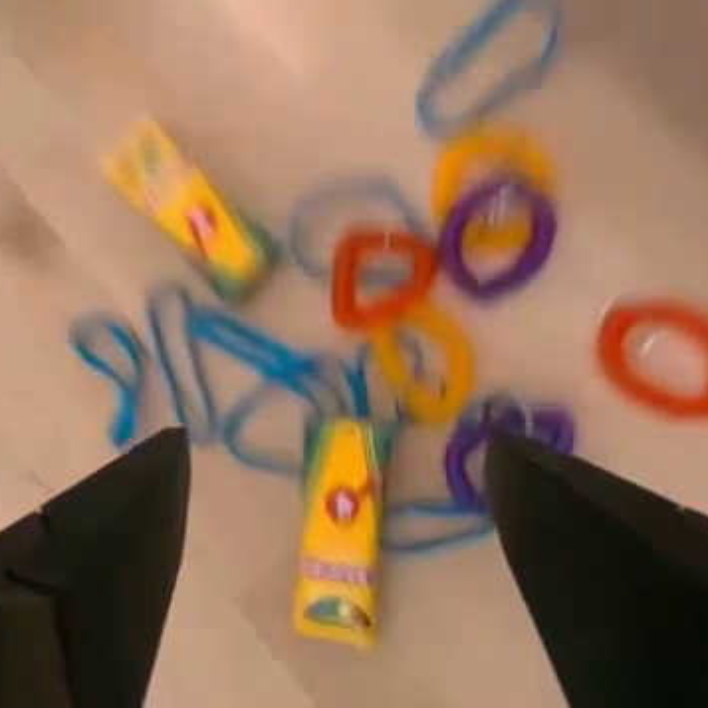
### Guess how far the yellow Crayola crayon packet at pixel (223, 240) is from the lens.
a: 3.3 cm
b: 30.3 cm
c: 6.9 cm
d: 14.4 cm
b

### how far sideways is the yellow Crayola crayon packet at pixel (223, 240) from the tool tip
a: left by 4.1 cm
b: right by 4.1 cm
a

